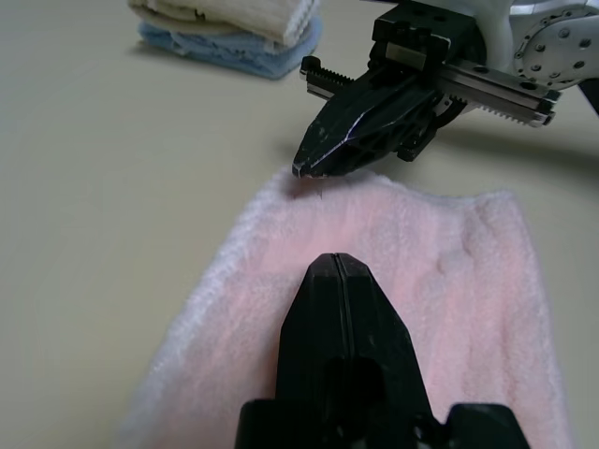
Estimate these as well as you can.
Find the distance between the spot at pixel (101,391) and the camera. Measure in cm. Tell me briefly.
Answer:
Looks like 14.7 centimetres.
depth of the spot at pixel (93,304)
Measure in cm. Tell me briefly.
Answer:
Around 17.4 centimetres.
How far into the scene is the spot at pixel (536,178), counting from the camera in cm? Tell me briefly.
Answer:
Estimated at 27.3 centimetres.
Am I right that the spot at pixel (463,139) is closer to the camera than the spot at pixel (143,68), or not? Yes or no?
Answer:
Yes.
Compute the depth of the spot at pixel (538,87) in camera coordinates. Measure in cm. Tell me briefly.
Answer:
16.5 centimetres from the camera.
